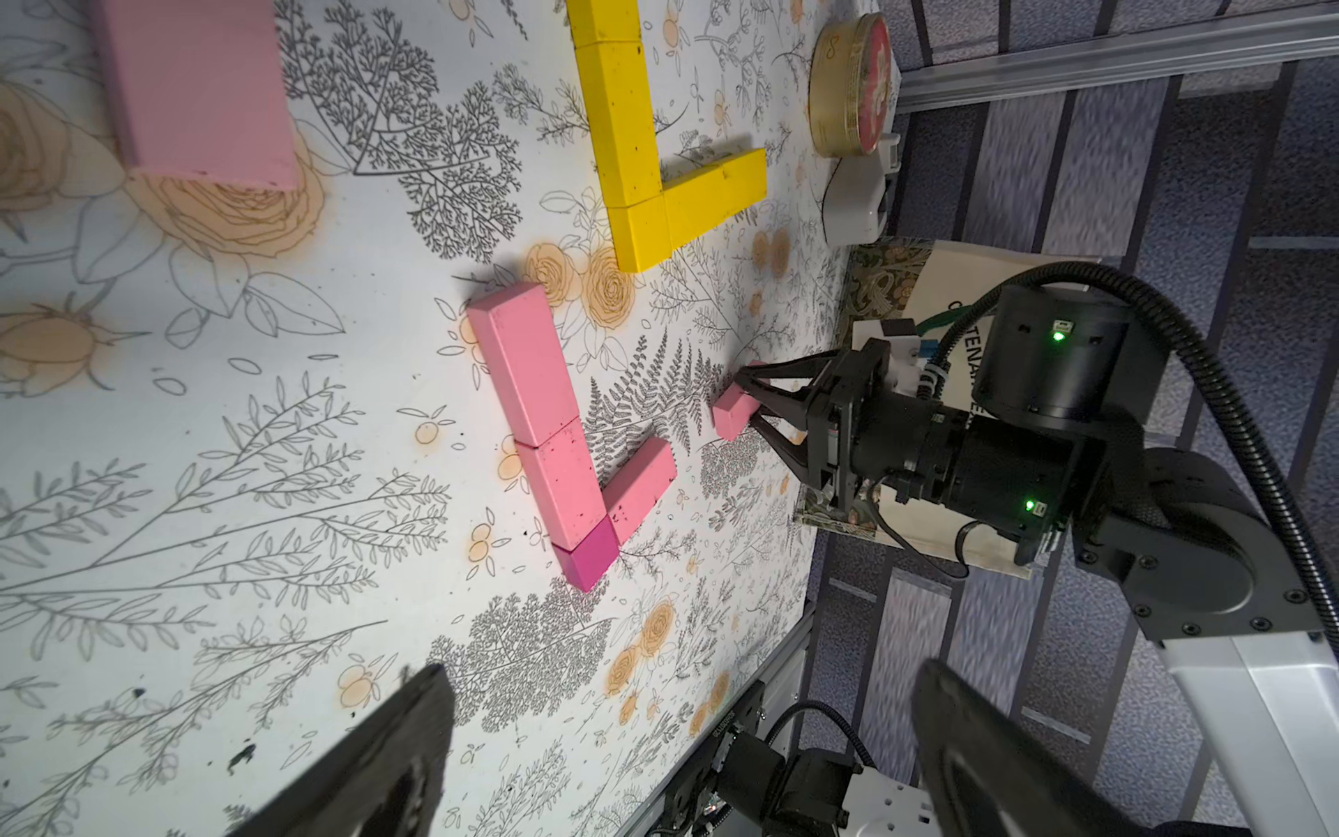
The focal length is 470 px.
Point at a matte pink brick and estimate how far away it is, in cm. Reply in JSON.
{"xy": [583, 562], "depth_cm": 24.5}
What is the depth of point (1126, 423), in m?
0.22
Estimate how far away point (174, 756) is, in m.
0.14
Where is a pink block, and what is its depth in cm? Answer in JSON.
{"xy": [192, 71], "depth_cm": 10.6}
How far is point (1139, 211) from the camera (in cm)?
53.9
